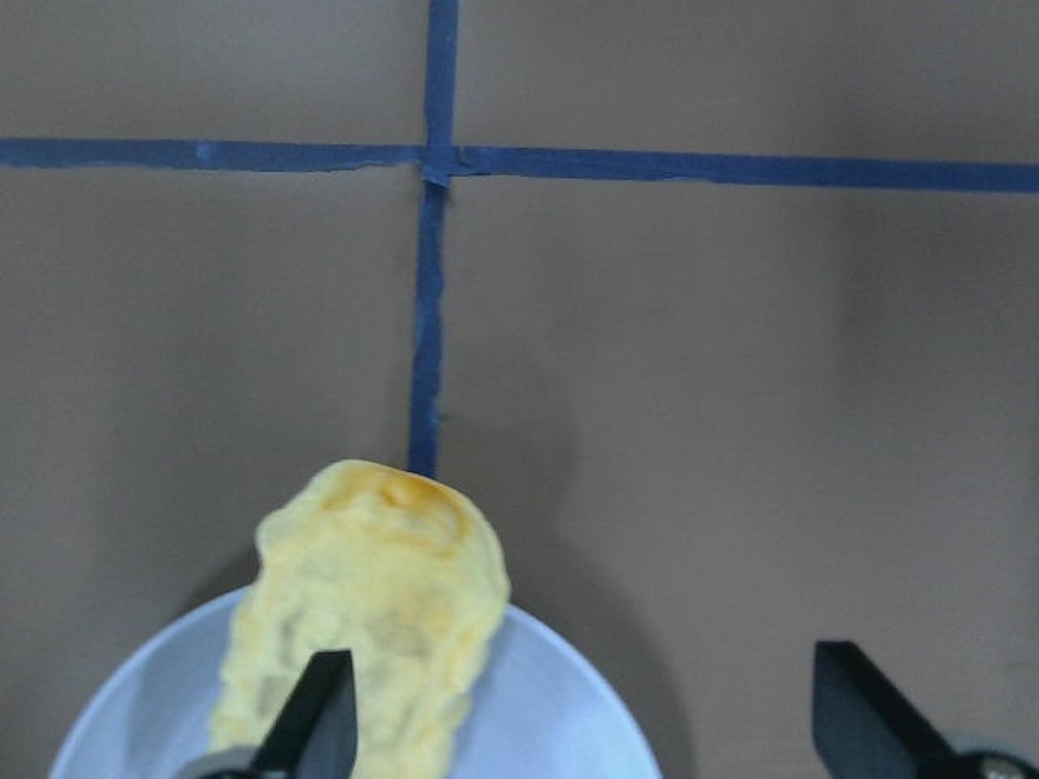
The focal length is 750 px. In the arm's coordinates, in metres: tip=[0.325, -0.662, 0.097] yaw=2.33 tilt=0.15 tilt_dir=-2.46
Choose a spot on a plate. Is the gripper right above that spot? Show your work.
Plate: pixel (546, 718)
Where the gripper would land: (557, 575)
Gap right in the picture ≈ -0.005 m
Gap up in the picture ≈ -0.046 m
Picture right, in the arm's axes = (cos(yaw), sin(yaw)) = (cos(2.33), sin(2.33)) = (-0.688, 0.725)
Picture up, in the arm's axes = (-sin(yaw), cos(yaw)) = (-0.725, -0.688)
Move = gap right × picture right + gap up × picture up = -0.005 × (-0.688, 0.725) + (-0.046) × (-0.725, -0.688) = (0.037, 0.028) m
Target = tip + move = (0.325, -0.662) + (0.037, 0.028) = (0.362, -0.634) m
Length of the move = √(0.037² + 0.028²) = 0.046 m
Lined up (within 0.02 m)? 0.046 ≥ 0.02, so no
